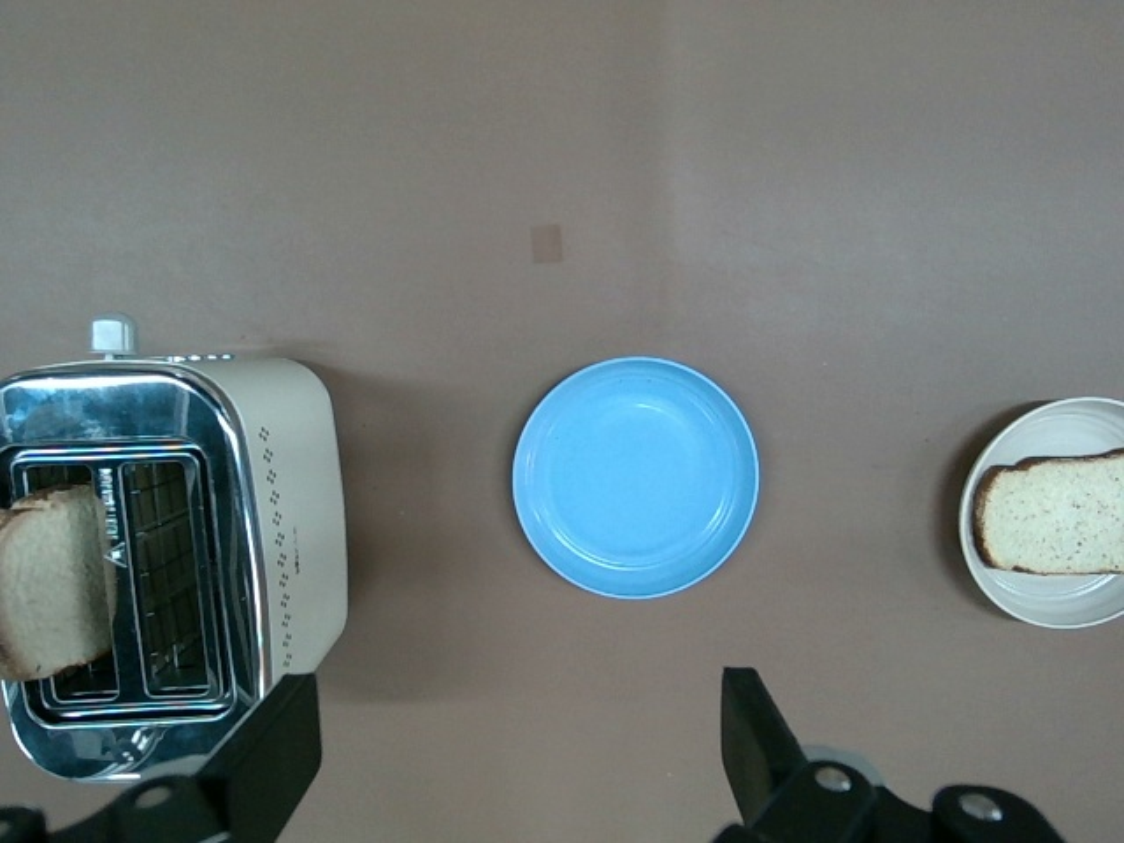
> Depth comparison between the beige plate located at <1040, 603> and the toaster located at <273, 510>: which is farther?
The beige plate
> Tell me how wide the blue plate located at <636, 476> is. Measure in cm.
19.9 cm
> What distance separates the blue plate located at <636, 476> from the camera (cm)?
56.0 cm
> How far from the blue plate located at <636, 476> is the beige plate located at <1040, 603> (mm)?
366 mm
